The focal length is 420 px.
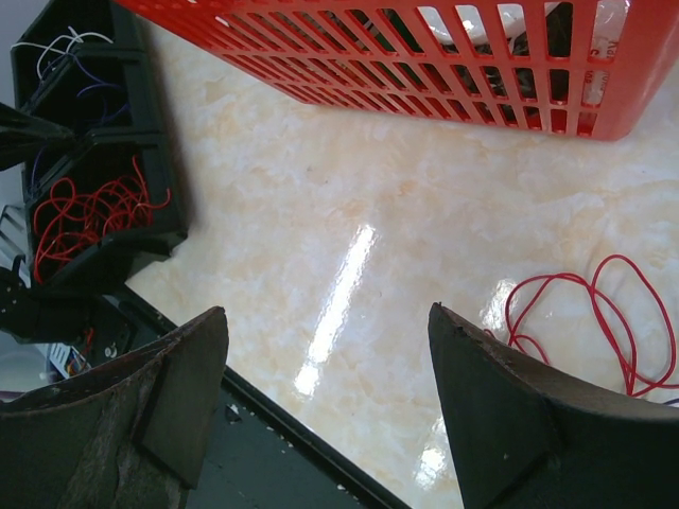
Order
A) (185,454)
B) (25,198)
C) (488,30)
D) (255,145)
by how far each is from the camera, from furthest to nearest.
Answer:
(25,198) > (255,145) > (488,30) > (185,454)

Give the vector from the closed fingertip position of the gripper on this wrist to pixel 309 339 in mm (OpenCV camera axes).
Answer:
(-21, 48, 198)

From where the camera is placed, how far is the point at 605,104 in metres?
0.196

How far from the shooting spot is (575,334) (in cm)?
25.2

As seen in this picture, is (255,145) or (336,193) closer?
(336,193)

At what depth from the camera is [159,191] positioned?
411 millimetres

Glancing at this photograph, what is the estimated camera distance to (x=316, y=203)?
36.2cm

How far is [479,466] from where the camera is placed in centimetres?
9.9

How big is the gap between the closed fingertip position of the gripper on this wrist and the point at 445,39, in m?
0.149

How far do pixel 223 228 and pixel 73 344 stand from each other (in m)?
0.246

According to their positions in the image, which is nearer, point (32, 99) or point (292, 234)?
point (292, 234)

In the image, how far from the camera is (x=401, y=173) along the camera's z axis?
325 mm

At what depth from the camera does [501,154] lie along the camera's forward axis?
0.948ft

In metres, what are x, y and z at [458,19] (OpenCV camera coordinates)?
(0.046, -0.092, 0.159)

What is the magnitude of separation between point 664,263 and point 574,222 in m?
0.052

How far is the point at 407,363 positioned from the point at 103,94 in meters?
0.468

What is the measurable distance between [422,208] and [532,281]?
9.3cm

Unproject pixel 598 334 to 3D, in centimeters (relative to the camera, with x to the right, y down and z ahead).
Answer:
(15.5, 4.6, 24.6)

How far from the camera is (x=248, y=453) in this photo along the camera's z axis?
357 millimetres

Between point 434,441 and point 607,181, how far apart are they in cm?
20.3

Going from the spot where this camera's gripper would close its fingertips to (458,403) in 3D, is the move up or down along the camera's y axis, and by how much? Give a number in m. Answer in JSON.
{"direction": "down", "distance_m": 0.020}

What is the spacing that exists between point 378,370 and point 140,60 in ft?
1.425

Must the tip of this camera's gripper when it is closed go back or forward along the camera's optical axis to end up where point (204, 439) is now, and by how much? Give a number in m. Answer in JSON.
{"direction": "back", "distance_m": 0.030}

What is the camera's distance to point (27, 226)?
454mm

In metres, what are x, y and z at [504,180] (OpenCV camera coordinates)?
(0.114, -0.053, 0.285)

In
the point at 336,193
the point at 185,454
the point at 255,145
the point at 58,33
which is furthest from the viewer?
the point at 58,33

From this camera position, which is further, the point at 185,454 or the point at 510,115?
the point at 510,115
